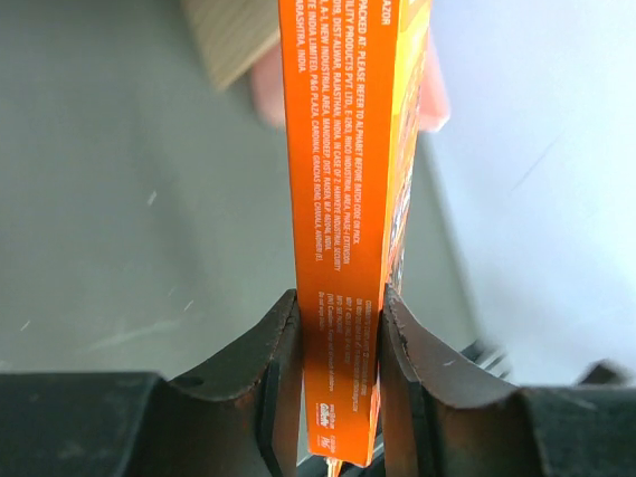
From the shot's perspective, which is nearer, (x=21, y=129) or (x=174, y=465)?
(x=174, y=465)

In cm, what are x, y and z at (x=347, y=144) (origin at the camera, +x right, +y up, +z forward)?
(0.6, 2.0, 9.3)

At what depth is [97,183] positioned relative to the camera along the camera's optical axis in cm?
39.0

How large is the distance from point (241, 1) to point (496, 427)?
1.541ft

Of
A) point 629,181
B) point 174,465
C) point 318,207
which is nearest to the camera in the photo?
point 174,465

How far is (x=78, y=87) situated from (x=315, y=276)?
0.383 m

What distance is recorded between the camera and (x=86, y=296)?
363 millimetres

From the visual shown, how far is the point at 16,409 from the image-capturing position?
0.034 meters

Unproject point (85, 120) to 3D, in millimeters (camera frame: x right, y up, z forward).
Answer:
(-206, 105, 395)

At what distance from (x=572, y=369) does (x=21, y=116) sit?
2.624 ft

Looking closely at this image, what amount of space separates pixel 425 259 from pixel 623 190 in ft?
0.983

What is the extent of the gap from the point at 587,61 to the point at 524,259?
12.32 inches

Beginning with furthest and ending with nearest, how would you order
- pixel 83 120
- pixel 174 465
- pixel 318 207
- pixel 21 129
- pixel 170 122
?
pixel 170 122 > pixel 83 120 > pixel 21 129 > pixel 318 207 > pixel 174 465

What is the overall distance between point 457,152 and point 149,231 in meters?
0.565

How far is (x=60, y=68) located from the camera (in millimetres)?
392

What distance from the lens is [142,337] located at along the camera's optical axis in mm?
384

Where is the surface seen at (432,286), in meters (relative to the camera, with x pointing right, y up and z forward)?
(0.182, -0.077, 0.689)

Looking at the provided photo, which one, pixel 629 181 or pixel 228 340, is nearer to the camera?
pixel 228 340

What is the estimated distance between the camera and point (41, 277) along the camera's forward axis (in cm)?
34.6

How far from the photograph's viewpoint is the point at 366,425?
0.464 feet

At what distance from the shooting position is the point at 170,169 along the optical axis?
0.438m

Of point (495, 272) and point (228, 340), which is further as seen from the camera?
point (495, 272)

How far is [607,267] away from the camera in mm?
632
